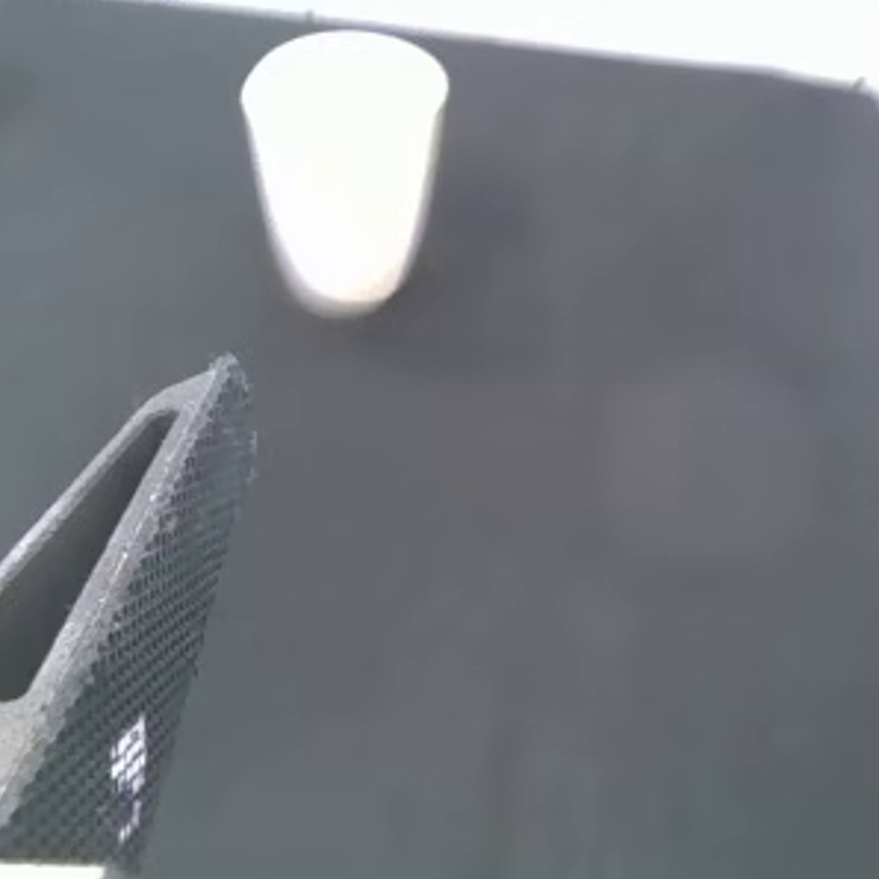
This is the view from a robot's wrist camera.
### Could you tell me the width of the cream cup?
7.8cm.

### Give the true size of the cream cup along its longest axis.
12.7cm.

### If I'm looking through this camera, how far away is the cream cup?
38.9cm.

